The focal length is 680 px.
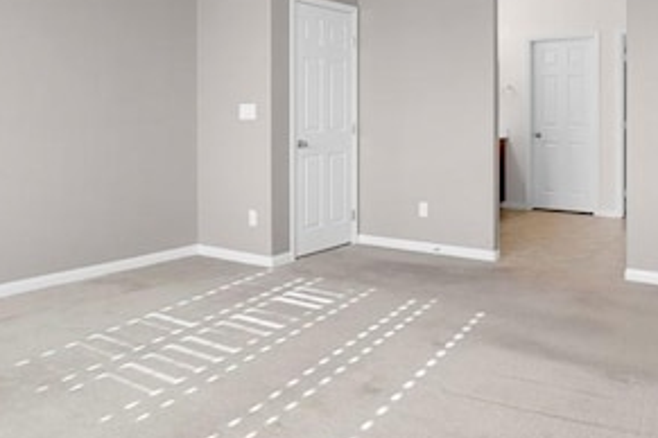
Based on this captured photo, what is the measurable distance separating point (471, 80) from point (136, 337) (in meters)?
3.29

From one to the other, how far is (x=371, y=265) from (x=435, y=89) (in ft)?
5.08

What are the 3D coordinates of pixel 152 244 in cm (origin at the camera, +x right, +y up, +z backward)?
(-135, -18, -524)

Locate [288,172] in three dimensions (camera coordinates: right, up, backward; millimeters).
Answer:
(-323, 375, -5301)

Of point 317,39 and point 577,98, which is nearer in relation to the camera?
point 317,39

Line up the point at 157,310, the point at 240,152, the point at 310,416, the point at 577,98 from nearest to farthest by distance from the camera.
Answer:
1. the point at 310,416
2. the point at 157,310
3. the point at 240,152
4. the point at 577,98

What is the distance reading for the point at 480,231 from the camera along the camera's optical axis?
18.2ft

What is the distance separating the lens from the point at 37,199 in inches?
175

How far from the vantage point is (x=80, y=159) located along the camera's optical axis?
15.3ft

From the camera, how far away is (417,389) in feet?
9.84

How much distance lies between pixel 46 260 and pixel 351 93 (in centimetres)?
284

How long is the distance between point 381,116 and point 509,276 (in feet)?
5.81

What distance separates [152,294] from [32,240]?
880mm

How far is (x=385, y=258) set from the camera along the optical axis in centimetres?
554

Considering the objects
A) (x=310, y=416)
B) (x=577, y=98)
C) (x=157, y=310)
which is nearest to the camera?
(x=310, y=416)

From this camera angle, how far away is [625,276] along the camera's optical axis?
194 inches

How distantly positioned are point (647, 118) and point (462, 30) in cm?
154

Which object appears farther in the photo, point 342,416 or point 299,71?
point 299,71

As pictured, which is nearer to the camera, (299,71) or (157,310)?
(157,310)

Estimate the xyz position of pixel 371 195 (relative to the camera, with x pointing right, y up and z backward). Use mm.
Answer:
(366, 229, -6024)

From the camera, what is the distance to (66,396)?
2.87 m

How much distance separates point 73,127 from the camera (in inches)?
181

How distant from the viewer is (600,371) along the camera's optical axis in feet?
10.5
